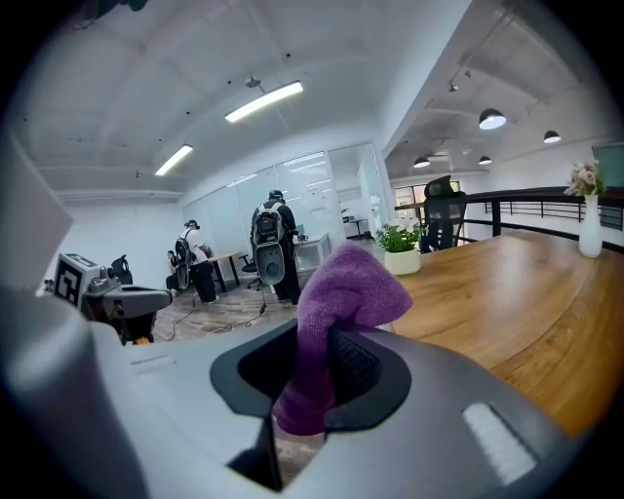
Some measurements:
1. Kindly provide the distance between pixel x=286, y=303 and pixel x=261, y=163. Use metres.
2.95 meters
2. Please report the distance between the lens and pixel x=185, y=281. Use metres.
2.19 meters
3. What's the camera's distance to pixel x=381, y=282? Use metres.
0.10 meters
4. Of pixel x=261, y=163 and pixel x=286, y=303, which lies nearer to the camera?
pixel x=286, y=303
5. Measure how far pixel x=214, y=224 and pixel x=381, y=282 are from each other. Use metres.
4.31 meters
6. the depth at pixel x=237, y=187? Use metres.
3.12 meters
